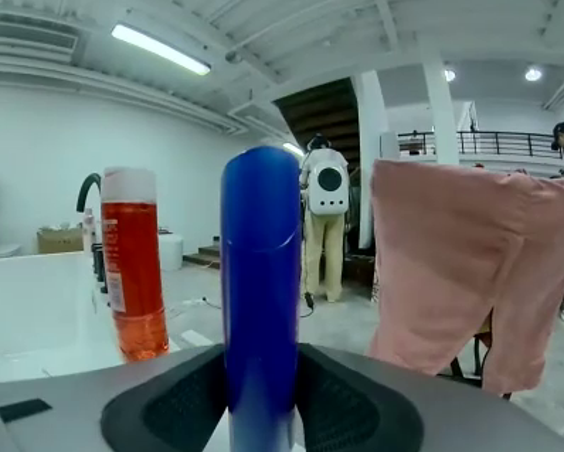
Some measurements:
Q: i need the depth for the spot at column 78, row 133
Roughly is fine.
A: ~202 cm
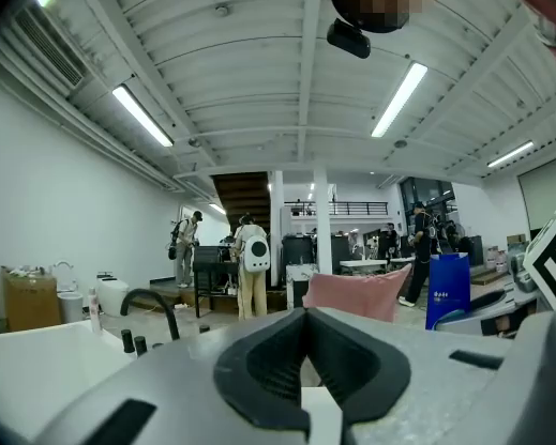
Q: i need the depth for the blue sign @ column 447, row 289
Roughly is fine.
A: ~12 cm
